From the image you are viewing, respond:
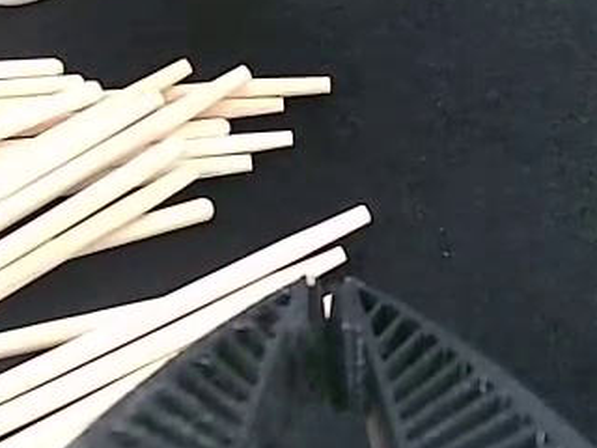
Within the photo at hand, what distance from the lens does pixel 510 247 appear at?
0.21 meters

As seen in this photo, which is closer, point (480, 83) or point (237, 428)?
point (237, 428)

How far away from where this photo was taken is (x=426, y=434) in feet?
0.32

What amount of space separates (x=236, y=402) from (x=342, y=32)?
0.15 meters

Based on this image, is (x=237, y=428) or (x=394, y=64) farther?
(x=394, y=64)

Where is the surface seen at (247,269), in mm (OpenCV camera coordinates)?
(-12, 11, 201)

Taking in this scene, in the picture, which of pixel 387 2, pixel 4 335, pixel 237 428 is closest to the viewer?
pixel 237 428

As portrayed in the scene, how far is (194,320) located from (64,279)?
0.112ft

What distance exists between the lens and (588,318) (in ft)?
0.66

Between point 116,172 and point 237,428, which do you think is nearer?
point 237,428

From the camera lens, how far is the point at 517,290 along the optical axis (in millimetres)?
203

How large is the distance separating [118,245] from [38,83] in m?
0.05

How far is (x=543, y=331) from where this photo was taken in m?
0.20

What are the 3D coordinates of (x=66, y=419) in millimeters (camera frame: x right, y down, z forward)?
(-48, 41, 189)

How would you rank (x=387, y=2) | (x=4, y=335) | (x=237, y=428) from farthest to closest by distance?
(x=387, y=2) > (x=4, y=335) > (x=237, y=428)

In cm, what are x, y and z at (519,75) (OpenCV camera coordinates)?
(6.2, -4.1, 23.0)

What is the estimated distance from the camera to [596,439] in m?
0.19

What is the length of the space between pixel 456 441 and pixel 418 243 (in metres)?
0.11

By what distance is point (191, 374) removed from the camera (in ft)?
0.36

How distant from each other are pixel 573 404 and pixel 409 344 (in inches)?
3.59

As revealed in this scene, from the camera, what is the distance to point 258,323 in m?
0.12

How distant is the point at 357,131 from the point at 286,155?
0.02 meters

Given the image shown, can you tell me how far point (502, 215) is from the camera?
0.21 metres
